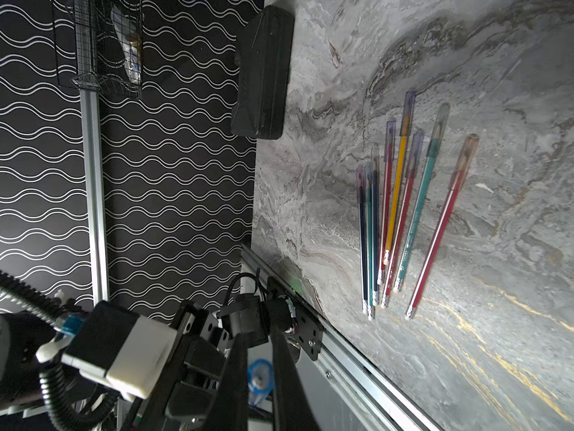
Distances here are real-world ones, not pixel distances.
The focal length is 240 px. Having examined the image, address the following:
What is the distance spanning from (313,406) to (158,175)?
0.599 metres

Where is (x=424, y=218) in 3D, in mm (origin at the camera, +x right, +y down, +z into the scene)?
(151, 3, 282)

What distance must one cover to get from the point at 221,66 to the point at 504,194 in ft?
2.167

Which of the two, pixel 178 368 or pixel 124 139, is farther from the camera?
pixel 124 139

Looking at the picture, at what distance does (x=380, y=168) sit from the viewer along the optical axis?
1.074 feet

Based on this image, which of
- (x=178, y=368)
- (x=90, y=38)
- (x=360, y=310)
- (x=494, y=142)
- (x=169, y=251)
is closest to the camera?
(x=178, y=368)

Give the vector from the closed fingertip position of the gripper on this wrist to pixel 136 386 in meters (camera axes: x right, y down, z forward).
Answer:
(-0.077, 0.041, 0.034)

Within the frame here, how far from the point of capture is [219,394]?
0.208ft

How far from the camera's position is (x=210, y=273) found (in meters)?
0.732

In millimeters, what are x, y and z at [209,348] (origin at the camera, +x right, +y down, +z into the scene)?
(-66, 103, 198)

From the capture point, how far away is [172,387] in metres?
0.173

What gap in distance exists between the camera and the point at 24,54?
432 millimetres

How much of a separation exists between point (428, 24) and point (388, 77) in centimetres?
5.7

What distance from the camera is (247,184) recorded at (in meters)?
0.740

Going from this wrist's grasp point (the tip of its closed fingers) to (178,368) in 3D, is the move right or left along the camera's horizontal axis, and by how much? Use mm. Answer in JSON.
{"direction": "left", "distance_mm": 76}

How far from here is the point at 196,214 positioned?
0.676m

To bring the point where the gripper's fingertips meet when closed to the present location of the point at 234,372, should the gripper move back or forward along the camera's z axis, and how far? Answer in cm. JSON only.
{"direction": "back", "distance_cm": 2.5}

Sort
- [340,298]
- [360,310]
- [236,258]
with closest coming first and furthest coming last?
[360,310], [340,298], [236,258]

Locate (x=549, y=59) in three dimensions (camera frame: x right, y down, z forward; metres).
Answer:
(0.199, -0.111, 0.200)

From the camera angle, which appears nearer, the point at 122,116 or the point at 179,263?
the point at 122,116

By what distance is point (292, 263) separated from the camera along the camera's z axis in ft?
1.697

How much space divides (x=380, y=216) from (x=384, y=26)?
22.6cm

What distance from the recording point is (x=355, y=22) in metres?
0.352

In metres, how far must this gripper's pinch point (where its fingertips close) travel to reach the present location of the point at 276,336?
0.011

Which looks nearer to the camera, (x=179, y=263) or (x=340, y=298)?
(x=340, y=298)

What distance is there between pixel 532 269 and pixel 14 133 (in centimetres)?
81.7

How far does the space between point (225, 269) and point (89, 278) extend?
353mm
